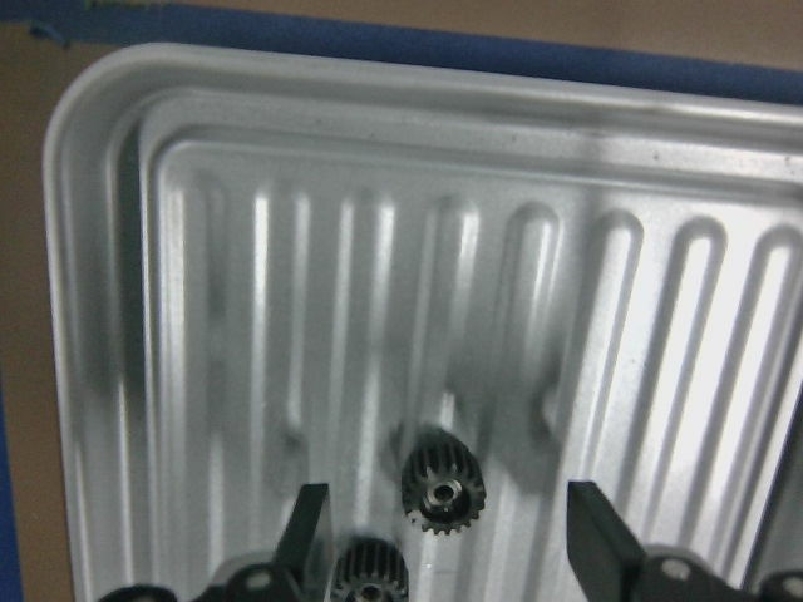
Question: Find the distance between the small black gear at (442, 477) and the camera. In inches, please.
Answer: roughly 5.7 inches

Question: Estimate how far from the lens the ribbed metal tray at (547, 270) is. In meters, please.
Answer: roughly 0.143 meters

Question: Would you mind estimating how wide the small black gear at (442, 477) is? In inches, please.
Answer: roughly 0.8 inches

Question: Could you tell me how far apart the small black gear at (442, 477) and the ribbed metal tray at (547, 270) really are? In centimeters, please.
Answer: roughly 5.8 centimeters

